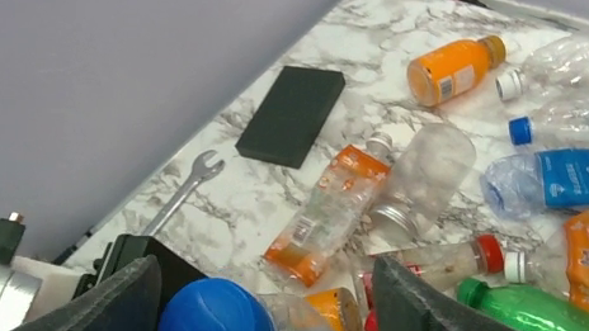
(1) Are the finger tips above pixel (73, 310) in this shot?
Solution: yes
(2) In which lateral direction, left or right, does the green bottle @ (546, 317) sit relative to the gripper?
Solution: right
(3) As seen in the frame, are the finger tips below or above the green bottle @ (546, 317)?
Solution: above
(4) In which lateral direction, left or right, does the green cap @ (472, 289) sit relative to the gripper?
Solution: right
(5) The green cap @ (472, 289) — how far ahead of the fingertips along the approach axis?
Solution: about 16.3 centimeters
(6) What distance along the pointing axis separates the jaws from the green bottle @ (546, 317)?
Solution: about 11.5 centimeters
